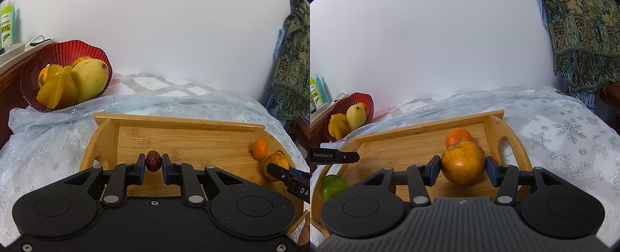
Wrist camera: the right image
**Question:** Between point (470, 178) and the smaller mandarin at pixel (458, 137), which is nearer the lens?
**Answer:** point (470, 178)

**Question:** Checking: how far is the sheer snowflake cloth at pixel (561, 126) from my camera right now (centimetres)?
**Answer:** 23.5 centimetres

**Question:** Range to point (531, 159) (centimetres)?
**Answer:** 18.6 centimetres

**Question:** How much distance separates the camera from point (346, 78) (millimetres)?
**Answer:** 506 millimetres

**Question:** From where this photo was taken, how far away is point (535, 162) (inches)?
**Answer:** 7.0 inches

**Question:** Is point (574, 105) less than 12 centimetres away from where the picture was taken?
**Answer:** nope

